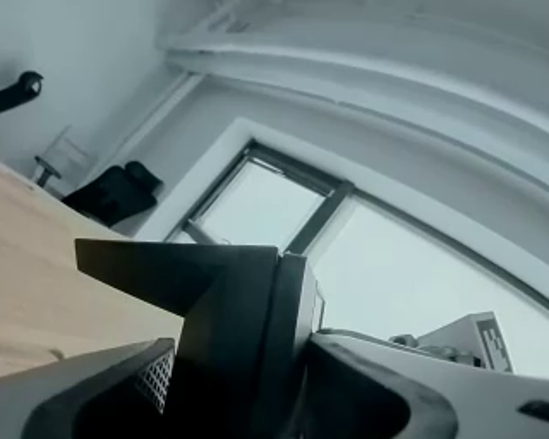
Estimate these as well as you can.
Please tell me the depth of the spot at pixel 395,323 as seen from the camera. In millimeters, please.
Approx. 1291 millimeters.
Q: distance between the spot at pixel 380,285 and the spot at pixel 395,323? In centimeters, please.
Approx. 21.7 centimeters.
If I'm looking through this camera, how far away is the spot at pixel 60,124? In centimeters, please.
Approx. 170.3 centimeters.
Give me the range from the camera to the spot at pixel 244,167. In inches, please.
Approx. 80.9 inches.
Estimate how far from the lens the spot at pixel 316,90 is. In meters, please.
Approx. 1.377 meters.
